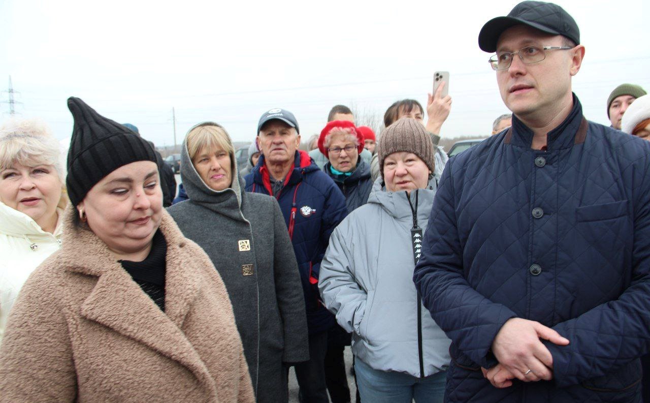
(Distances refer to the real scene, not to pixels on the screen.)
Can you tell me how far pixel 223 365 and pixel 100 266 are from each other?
1.90 ft

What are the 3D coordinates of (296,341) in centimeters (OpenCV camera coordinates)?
(-17, 85, 243)

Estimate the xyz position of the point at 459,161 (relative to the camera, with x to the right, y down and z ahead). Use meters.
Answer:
(0.60, -0.18, 1.80)

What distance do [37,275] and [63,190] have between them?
1182 mm

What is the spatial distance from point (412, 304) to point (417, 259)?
0.79 feet

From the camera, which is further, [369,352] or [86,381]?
[369,352]

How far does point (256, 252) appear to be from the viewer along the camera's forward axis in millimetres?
2350

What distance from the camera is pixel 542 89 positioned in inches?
58.7

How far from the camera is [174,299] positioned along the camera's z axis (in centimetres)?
146

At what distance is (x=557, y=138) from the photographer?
60.2 inches

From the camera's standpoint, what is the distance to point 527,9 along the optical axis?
4.88 feet

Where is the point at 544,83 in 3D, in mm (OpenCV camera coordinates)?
(815, -438, 1490)

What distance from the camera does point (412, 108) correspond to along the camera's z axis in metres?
3.99

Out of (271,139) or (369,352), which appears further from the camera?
(271,139)

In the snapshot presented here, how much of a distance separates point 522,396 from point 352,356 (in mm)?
3009

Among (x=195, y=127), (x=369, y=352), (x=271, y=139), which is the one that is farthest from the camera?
(x=271, y=139)

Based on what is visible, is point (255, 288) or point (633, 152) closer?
point (633, 152)

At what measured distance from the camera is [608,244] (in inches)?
55.4

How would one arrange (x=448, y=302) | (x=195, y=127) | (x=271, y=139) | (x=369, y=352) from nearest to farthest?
(x=448, y=302), (x=369, y=352), (x=195, y=127), (x=271, y=139)

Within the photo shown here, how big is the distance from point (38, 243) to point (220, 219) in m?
0.91

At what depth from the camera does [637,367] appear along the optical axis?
1.49 m

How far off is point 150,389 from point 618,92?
498cm

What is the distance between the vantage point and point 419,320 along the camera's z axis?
205 centimetres
